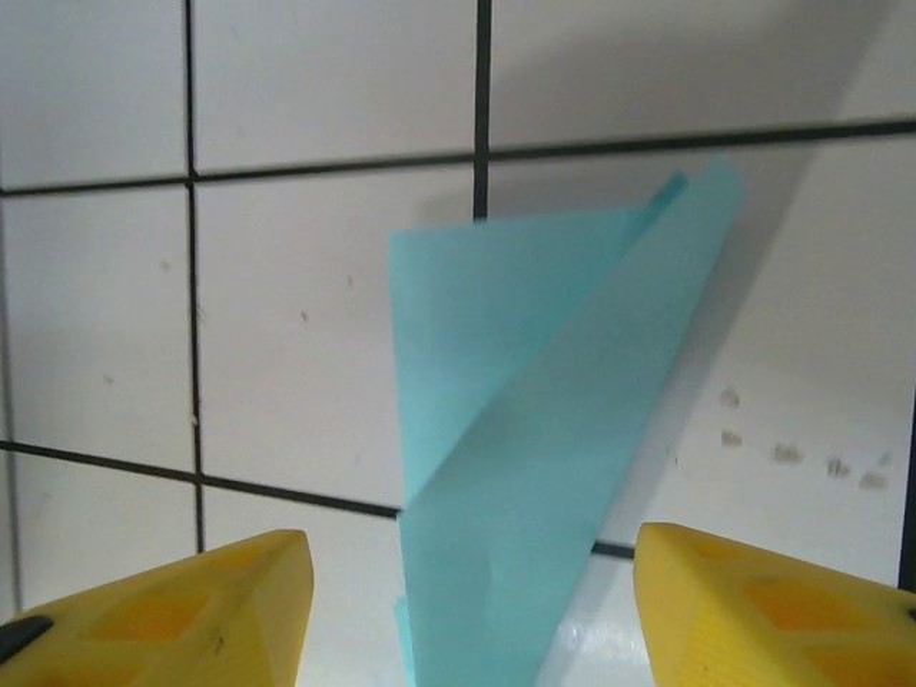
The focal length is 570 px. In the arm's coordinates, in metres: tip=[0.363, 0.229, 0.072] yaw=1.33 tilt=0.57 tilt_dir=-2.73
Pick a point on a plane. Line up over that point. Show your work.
Plane: at (544, 431)
Where the gripper would land: (545, 481)
Gap right in the picture ≈ 0.000 m
Gap up in the picture ≈ 0.012 m
Picture right, in the arm's axes = (cos(yaw), sin(yaw)) = (cos(1.33), sin(1.33)) = (0.238, 0.971)
Picture up, in the arm's axes = (-sin(yaw), cos(yaw)) = (-0.971, 0.238)
Move = gap right × picture right + gap up × picture up = 0.000 × (0.238, 0.971) + 0.012 × (-0.971, 0.238) = (-0.012, 0.003) m
Target = tip + move = (0.363, 0.229) + (-0.012, 0.003) = (0.351, 0.232) m
Length of the move = √((-0.012)² + 0.003²) = 0.012 m
Lined up before moving (within 0.02 m)? 0.012 < 0.02, so yes
